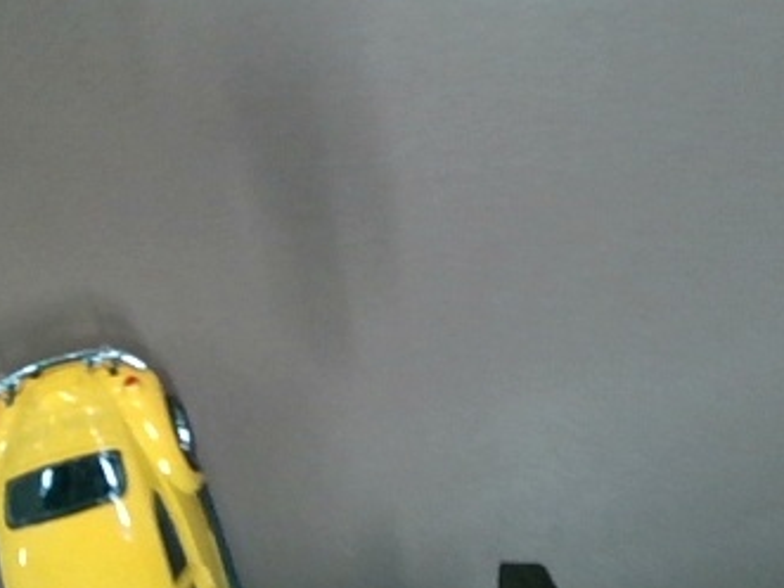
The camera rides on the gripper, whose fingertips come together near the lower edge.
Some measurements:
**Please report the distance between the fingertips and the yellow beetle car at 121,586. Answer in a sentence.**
The separation between the fingertips and the yellow beetle car at 121,586 measures 36 millimeters.

